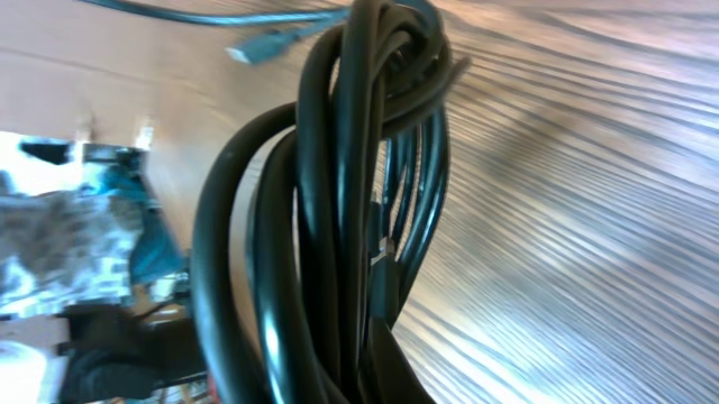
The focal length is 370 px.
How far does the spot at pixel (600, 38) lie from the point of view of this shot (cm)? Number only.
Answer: 16.2
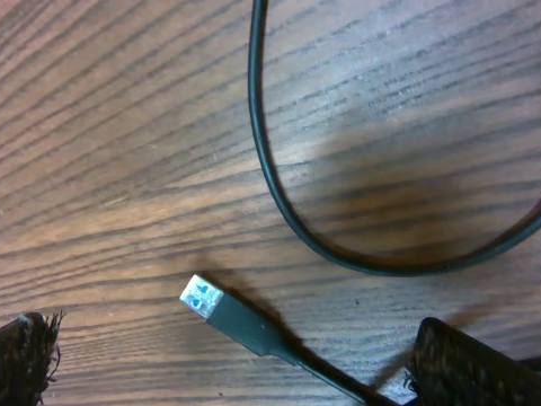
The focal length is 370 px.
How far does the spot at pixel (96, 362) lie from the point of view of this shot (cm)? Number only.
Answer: 16.6
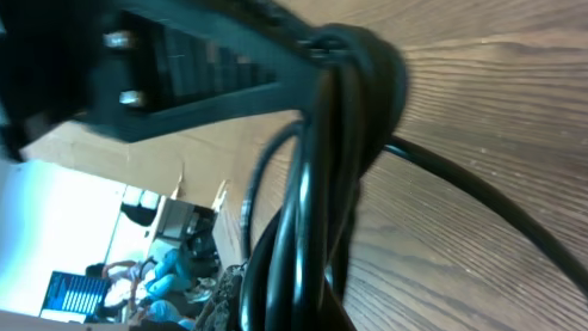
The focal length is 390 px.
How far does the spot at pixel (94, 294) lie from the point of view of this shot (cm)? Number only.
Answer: 196.2
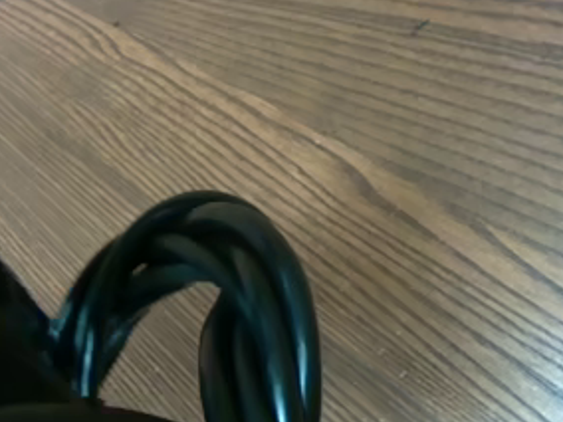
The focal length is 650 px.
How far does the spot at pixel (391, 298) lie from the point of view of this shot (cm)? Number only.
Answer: 26.2
